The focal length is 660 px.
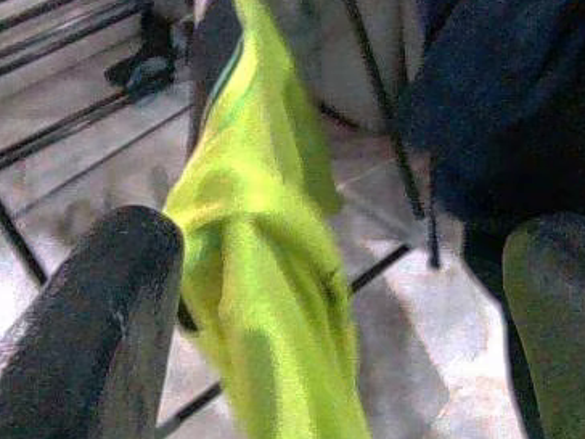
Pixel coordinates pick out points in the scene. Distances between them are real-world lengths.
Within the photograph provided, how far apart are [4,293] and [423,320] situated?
0.686 metres

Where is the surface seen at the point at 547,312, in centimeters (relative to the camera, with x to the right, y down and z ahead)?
(3.4, 1.3, 8.7)

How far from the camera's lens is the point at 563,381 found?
0.272 feet

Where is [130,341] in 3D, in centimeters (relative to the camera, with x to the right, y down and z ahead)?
(-1.8, 1.3, 7.1)

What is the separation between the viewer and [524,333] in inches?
3.83

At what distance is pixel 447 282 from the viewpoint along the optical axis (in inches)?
38.52

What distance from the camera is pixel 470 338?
916 mm

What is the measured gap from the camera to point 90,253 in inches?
3.22

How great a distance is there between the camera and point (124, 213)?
0.095 metres

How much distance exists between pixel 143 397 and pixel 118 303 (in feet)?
0.053

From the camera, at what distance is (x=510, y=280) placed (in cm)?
10.0

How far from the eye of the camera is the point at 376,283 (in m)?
0.991

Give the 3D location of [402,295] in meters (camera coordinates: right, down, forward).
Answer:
(0.165, 0.114, 0.974)

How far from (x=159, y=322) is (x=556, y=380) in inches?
2.10

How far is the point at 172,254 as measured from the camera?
3.72 inches
